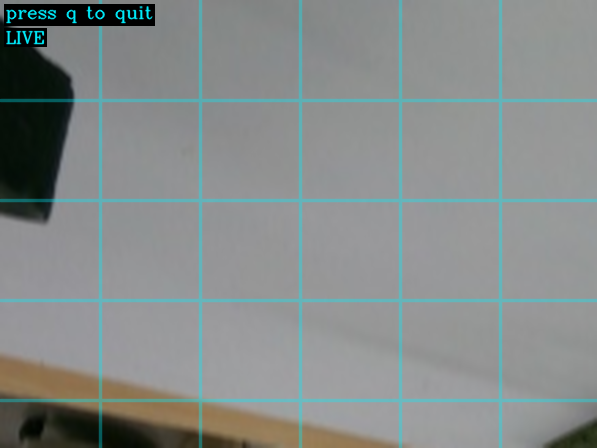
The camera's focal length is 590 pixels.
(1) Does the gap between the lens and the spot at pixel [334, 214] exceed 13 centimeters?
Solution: yes
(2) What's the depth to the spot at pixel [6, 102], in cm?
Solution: approximately 9 centimeters
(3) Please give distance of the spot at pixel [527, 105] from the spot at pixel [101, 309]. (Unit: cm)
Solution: approximately 27 centimeters
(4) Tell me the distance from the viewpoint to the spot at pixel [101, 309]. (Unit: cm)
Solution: approximately 37 centimeters
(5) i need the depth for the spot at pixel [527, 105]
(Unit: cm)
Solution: approximately 25 centimeters
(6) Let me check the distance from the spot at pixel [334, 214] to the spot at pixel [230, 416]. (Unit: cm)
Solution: approximately 26 centimeters
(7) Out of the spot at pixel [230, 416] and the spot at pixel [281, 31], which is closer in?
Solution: the spot at pixel [281, 31]
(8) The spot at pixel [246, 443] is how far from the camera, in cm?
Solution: approximately 155 centimeters
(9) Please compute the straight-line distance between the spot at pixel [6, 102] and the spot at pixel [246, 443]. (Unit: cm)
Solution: approximately 157 centimeters
